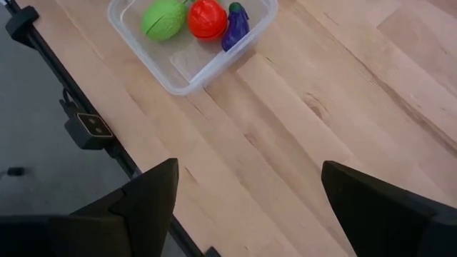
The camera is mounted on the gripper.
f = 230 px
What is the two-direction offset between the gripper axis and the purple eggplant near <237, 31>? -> right 0.3 centimeters and up 7.1 centimeters
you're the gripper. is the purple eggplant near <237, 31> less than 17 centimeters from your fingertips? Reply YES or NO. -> NO
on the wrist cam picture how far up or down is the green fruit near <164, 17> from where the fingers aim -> up 8.9 centimeters
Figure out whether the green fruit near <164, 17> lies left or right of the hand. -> left
